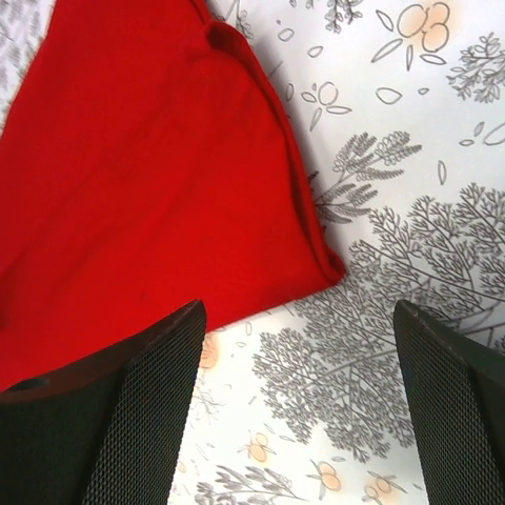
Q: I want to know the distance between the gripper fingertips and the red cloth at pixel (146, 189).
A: About 121 mm
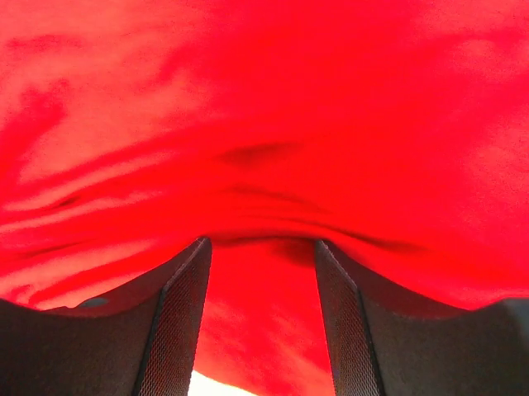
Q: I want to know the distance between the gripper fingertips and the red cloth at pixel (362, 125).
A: About 67 mm
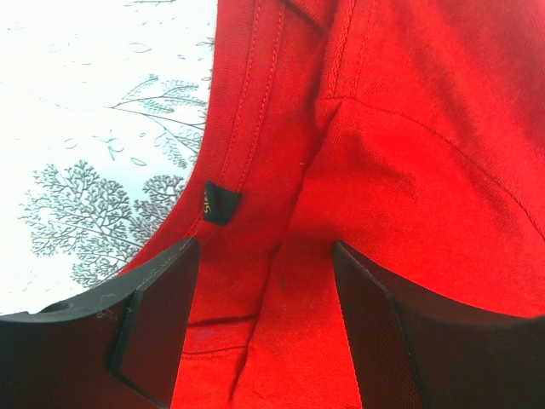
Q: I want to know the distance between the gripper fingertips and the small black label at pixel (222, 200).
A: About 28 mm
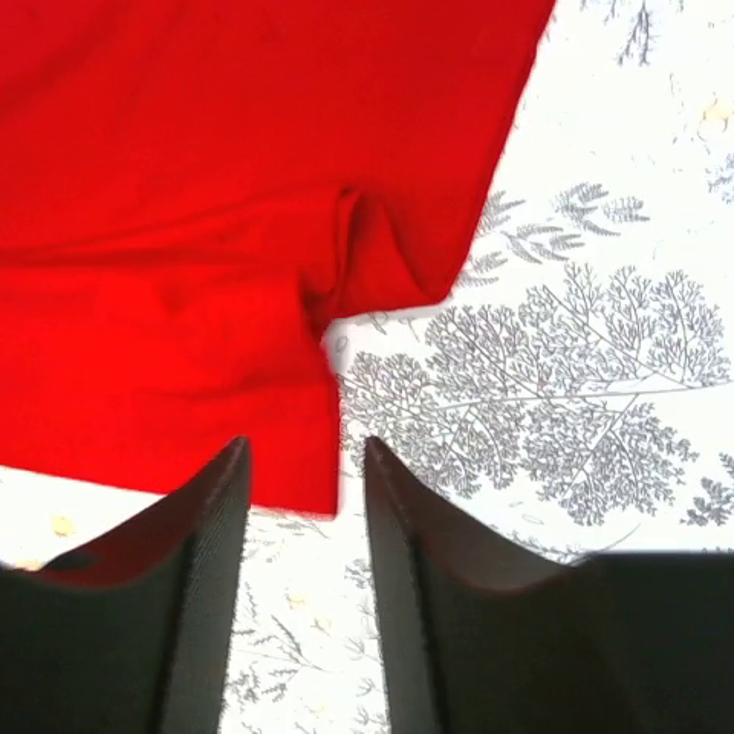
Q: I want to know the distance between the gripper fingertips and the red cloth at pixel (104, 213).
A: About 166 mm
